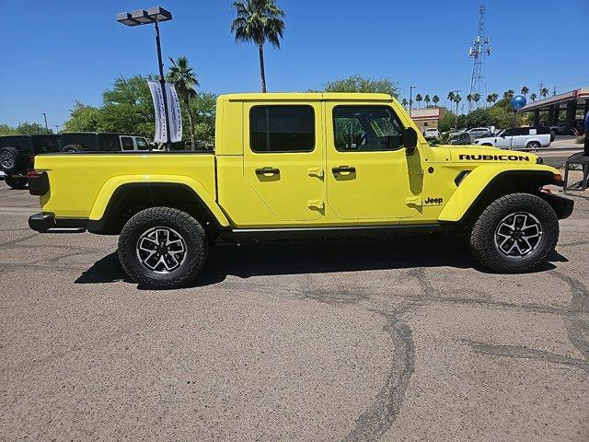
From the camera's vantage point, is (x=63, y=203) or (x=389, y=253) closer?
(x=63, y=203)

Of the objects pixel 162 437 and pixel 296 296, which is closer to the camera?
pixel 162 437

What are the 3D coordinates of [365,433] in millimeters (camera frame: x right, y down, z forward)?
(383, 1139, 2146)

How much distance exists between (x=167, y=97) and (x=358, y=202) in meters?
15.3

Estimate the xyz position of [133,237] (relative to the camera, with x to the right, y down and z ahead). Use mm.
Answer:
(-1659, 166, 4129)

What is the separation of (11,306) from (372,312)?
11.4 feet

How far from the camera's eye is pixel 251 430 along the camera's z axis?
2.19 metres

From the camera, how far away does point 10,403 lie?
2.44 m

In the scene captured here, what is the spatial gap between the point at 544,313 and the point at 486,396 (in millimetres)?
1479

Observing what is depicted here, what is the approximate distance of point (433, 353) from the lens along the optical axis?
2893 millimetres

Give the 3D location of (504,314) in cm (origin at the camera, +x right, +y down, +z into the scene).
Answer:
(183, 81, 347)

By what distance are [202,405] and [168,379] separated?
1.27ft

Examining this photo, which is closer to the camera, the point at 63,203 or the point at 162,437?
the point at 162,437

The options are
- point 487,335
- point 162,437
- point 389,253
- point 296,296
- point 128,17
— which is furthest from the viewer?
point 128,17

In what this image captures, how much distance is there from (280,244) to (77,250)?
302 centimetres

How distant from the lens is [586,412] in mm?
2252

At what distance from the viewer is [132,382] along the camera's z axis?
263 cm

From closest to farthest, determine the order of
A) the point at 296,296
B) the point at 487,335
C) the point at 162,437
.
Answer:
the point at 162,437 < the point at 487,335 < the point at 296,296

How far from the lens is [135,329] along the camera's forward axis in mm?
3369

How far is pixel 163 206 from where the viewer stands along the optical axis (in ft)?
14.2

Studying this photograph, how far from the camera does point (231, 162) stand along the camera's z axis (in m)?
4.15

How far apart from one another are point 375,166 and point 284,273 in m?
1.60

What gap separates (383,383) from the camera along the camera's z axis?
2566 mm
